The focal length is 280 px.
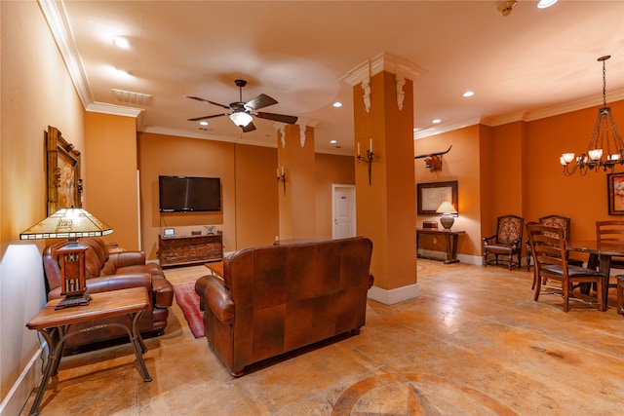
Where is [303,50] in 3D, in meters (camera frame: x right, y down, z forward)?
(-0.09, -1.78, 3.21)

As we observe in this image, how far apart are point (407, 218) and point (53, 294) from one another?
362 cm

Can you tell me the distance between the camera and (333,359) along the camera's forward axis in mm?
2312

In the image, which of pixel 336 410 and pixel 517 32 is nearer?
pixel 336 410

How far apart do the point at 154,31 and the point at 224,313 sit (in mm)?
2811

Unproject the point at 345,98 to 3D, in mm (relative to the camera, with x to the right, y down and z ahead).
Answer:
(545, -1771, 4617)

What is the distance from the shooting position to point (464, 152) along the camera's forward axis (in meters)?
6.02

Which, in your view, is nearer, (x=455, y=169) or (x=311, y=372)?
(x=311, y=372)

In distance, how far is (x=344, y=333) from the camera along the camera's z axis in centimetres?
277

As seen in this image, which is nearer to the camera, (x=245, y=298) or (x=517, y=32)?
(x=245, y=298)

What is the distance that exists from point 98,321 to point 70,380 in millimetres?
472

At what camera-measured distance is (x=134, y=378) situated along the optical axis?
212 cm

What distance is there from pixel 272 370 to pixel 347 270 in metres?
0.99

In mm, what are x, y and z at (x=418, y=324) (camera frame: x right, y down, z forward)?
(1105, 1211, 2947)

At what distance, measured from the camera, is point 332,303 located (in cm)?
247

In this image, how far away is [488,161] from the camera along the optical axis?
5.95 meters

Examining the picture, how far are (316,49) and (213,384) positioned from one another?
11.0ft

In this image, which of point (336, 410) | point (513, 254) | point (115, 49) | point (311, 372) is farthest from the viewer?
point (513, 254)

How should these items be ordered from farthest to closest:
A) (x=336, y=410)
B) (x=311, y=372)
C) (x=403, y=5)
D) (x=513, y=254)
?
(x=513, y=254)
(x=403, y=5)
(x=311, y=372)
(x=336, y=410)

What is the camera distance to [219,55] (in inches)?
129

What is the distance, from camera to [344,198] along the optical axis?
9.12 metres

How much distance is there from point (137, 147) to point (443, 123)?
257 inches

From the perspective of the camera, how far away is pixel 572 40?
10.2ft
